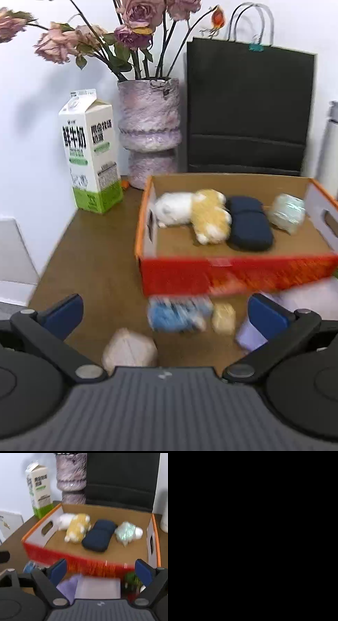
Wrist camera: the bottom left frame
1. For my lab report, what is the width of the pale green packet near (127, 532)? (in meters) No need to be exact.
0.07 m
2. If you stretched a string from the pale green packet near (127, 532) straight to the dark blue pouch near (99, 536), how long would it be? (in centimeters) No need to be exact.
8 cm
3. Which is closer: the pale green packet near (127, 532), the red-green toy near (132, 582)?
the red-green toy
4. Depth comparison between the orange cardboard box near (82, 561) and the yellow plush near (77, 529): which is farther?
the yellow plush
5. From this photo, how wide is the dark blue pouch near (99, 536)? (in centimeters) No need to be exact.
7 cm
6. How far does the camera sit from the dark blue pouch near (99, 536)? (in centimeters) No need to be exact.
39 cm
